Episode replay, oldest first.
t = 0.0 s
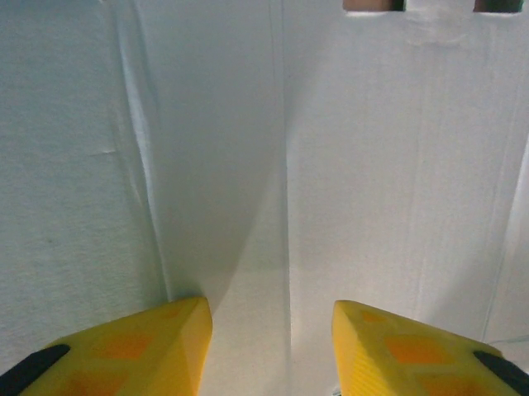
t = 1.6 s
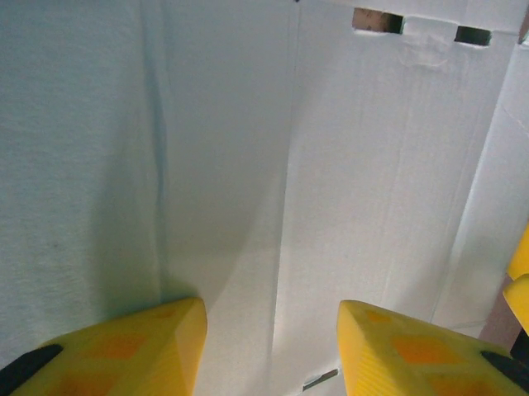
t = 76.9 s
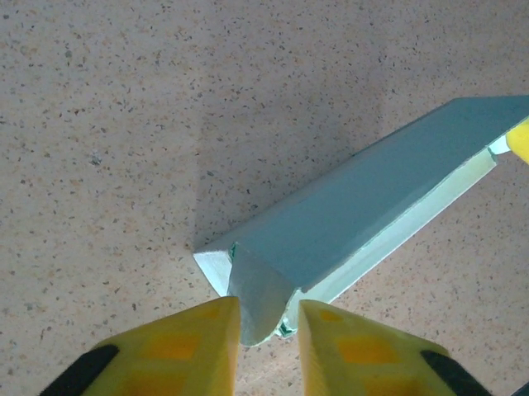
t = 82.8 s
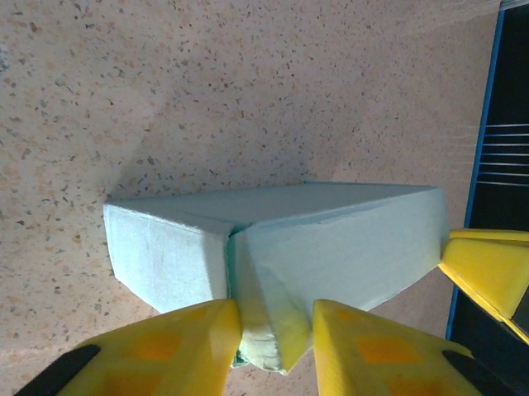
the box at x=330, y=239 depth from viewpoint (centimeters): 10.8
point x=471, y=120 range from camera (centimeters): 53.4
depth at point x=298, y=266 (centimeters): 9.7
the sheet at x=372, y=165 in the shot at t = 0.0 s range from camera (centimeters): 9.6
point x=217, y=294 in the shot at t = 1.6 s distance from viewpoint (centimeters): 9.5
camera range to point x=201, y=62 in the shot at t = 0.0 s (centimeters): 7.1
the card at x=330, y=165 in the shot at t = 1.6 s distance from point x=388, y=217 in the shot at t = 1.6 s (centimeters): 3.9
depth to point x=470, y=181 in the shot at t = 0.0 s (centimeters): 11.1
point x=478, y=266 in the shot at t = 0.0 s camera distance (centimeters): 12.8
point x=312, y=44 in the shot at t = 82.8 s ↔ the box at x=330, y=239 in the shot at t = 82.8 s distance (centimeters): 19.2
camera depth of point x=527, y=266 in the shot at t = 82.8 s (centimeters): 14.3
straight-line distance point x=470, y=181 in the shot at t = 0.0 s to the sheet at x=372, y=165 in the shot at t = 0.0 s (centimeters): 4.2
